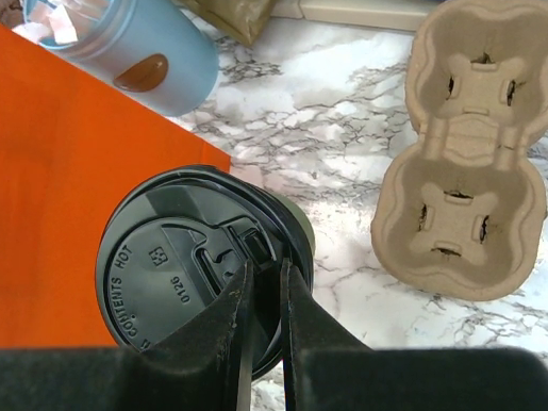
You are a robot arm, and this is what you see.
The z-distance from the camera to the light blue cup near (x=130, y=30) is 35.4 cm.
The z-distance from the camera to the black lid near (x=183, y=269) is 15.8 cm.
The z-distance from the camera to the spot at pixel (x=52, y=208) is 24.4 cm.
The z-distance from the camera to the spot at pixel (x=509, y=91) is 31.7 cm.
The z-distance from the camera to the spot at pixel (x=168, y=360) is 6.9 cm.
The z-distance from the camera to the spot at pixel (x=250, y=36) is 40.2 cm.
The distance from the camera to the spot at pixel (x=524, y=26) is 29.2 cm.
